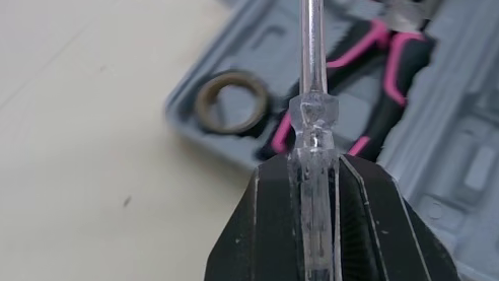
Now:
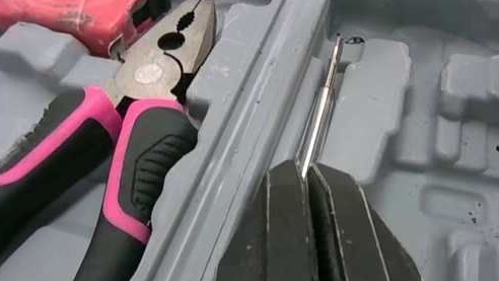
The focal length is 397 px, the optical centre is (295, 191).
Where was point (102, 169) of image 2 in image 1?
[367, 67]
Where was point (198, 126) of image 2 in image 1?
[427, 52]
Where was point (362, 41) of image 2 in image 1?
out of view
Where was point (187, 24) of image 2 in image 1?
out of view
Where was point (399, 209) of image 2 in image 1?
out of view
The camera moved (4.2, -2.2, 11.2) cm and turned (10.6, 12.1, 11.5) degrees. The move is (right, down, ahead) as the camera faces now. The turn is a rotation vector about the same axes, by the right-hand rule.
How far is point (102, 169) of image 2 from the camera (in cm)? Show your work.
Match in image 1: (367, 67)
Lens distortion: small
With the camera's turn undone = (367, 67) rotated by (-10.6, -12.1, -11.5) degrees = (264, 142)
Parallax in x = 264 - 102 = 162 px
Pixels from centre = 264 - 295 = -31 px
Depth = (focal length × move right - pixels from centre × move ahead) / parallax = (397 × 4.2 - (-31) × 11.2) / 162 = (1667.4 - (-347.2)) / 162 = 2014.6 / 162 = 12.4 cm
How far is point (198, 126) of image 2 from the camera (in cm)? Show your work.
Match in image 1: (427, 52)
Lens distortion: small
With the camera's turn undone = (427, 52) rotated by (-10.6, -12.1, -11.5) degrees = (315, 121)
Parallax in x = 315 - 198 = 117 px
Pixels from centre = 315 - 295 = 20 px
Depth = (focal length × move right - pixels from centre × move ahead) / parallax = (397 × 4.2 - 20 × 11.2) / 117 = (1667.4 - 224) / 117 = 1443.4 / 117 = 12.3 cm
